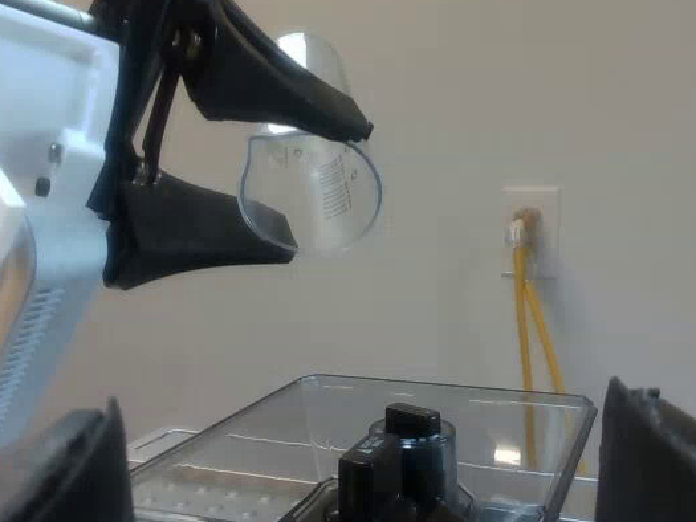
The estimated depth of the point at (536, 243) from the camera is 101.7 cm.
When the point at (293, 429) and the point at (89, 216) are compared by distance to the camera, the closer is the point at (89, 216).
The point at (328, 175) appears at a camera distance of 31.7 cm.
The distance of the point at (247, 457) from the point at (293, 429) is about 3.7 cm.
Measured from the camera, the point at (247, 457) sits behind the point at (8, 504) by 24.0 cm.
